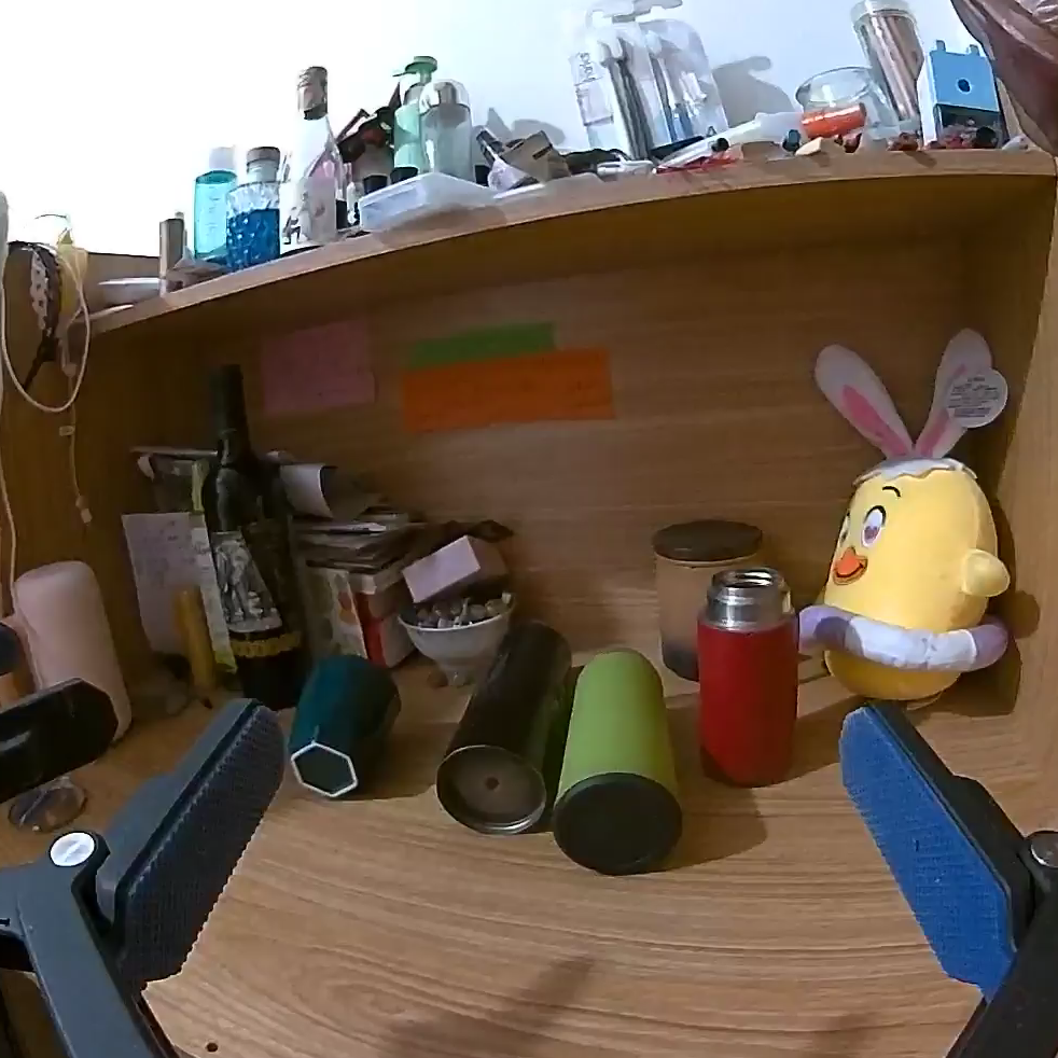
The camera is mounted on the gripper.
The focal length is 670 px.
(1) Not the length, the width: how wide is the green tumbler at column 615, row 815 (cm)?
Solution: I'd estimate 5.9 cm.
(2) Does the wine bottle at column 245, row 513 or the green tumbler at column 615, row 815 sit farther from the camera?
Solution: Farther: the wine bottle
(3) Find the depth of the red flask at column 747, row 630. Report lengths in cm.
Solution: Depth: 36.0 cm.
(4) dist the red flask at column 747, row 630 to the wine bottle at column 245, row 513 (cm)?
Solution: It comes to 39.7 cm.
